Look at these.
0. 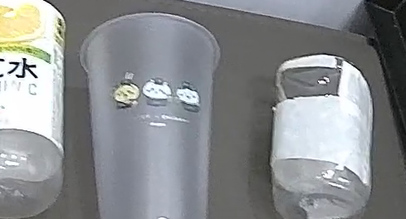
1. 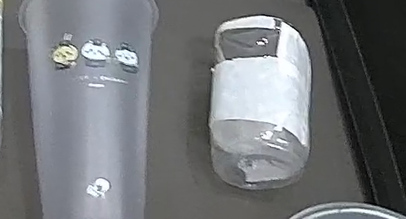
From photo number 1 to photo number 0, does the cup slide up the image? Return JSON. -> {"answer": "no"}
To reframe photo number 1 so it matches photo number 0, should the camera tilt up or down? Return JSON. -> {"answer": "up"}
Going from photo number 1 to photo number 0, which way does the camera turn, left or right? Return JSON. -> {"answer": "left"}
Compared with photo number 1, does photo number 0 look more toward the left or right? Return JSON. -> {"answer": "left"}
